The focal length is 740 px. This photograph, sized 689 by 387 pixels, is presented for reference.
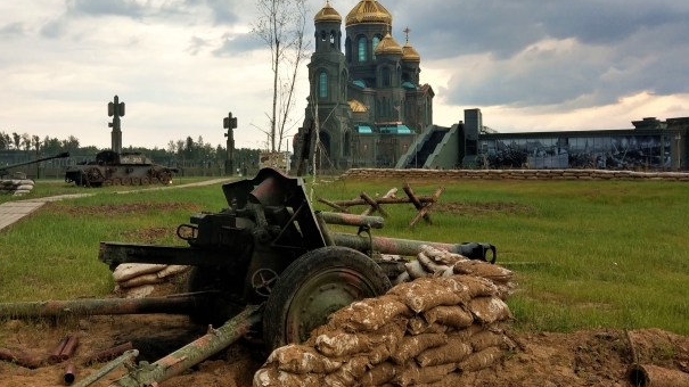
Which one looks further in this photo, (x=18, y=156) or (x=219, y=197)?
(x=18, y=156)

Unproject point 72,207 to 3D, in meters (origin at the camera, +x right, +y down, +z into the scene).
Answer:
(-7.23, 0.37, 19.34)

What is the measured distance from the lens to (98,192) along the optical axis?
28220 millimetres

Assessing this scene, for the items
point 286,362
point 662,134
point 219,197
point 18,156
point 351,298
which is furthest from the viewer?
point 18,156

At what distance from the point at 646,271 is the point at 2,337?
26.8 ft

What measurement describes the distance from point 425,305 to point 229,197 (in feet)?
7.09

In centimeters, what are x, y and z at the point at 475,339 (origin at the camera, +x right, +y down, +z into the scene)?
(93, 105, 534)

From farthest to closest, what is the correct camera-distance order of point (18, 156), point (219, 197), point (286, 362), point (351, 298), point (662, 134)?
point (18, 156) > point (662, 134) > point (219, 197) > point (351, 298) > point (286, 362)

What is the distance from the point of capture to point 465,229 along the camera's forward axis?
1579 cm

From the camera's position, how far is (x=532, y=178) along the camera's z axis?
3435cm

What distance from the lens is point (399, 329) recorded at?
16.0 feet

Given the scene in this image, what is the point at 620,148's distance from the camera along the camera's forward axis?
46.8m

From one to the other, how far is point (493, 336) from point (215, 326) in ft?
7.76

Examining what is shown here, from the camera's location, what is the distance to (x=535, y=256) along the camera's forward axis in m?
11.5

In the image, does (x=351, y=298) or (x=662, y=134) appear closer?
(x=351, y=298)

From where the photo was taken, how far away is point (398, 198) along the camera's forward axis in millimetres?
17468

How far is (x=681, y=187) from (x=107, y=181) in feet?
85.4

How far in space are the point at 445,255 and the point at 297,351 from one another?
2.76 metres

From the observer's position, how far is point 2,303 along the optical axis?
654 centimetres

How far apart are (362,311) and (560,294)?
170 inches

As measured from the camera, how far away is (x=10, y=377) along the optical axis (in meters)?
5.07

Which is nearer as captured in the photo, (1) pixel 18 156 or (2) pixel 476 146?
(2) pixel 476 146

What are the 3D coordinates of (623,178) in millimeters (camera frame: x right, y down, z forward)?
(11403, -616, 31185)
